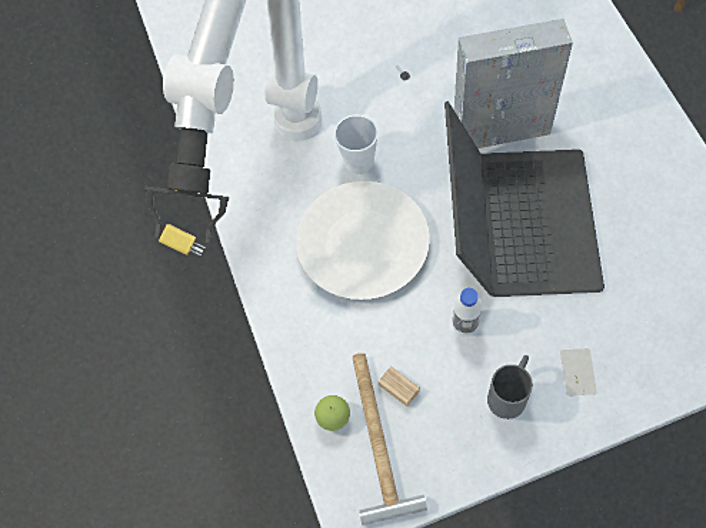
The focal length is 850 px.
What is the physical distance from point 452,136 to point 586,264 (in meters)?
0.35

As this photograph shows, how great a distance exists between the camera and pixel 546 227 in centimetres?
161.3

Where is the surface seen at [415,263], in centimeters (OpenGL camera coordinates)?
(11.7, 0.1, -159.2)

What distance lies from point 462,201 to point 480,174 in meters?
0.20

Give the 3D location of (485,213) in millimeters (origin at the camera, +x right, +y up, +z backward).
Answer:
(253, 97, -1624)

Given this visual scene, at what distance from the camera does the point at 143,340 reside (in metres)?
2.42

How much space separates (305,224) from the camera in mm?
1641

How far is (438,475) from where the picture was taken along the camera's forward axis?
1435 mm

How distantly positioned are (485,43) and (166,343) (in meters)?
1.34

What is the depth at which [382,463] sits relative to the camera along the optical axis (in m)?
1.43

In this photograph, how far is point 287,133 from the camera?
1.73 m

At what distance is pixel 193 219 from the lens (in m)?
2.58

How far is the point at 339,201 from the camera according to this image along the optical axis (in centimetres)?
166.7

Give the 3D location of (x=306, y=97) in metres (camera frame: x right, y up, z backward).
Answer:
(-0.087, 0.317, -1.644)

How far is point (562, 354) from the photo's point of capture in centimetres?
151.2
